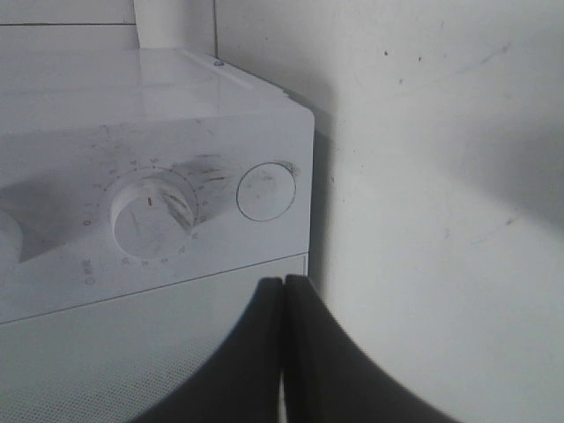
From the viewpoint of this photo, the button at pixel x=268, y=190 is 24 centimetres away.
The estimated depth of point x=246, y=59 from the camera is 37 centimetres.
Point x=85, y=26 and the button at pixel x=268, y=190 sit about 84 centimetres from each other.
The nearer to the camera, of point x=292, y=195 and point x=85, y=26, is point x=292, y=195.
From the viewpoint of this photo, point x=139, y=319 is 24 centimetres away.
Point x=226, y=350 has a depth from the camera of 8 centimetres.
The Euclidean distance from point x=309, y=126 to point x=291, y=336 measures 16 centimetres.
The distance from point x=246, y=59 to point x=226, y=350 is 33 centimetres.
